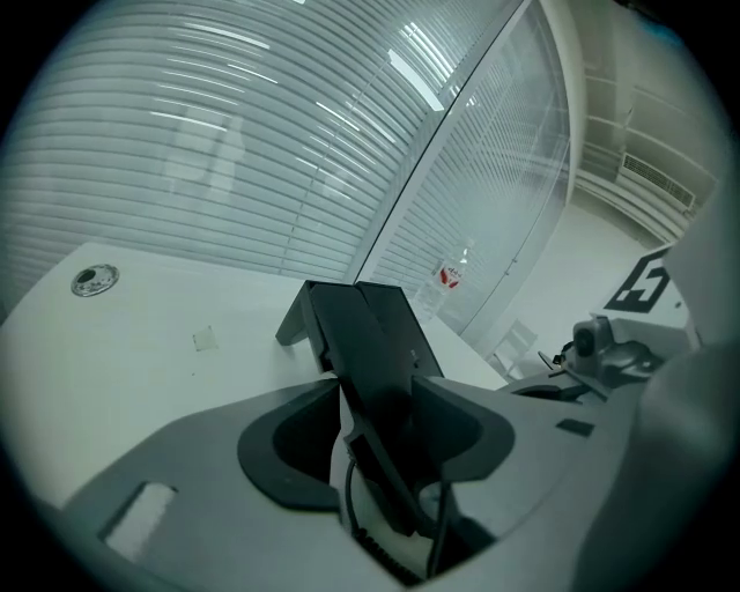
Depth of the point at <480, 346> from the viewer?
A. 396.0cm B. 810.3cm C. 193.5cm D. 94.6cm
C. 193.5cm
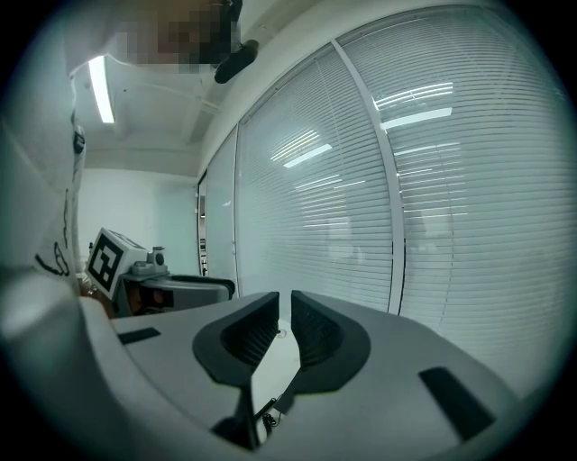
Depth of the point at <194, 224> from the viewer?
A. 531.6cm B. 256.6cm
B. 256.6cm
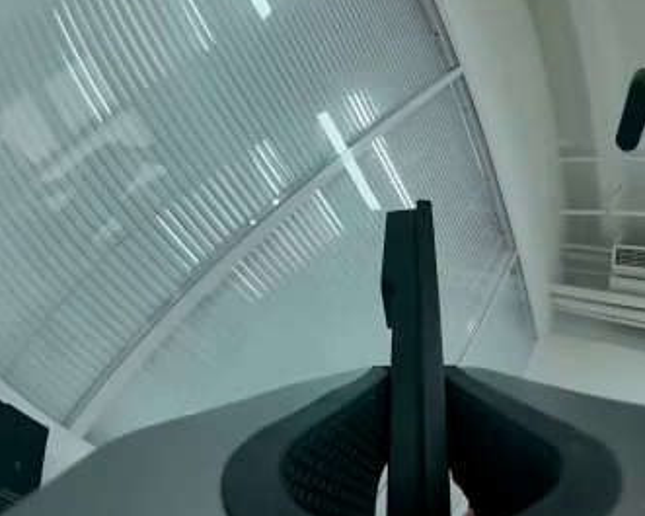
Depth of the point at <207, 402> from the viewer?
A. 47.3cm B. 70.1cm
B. 70.1cm
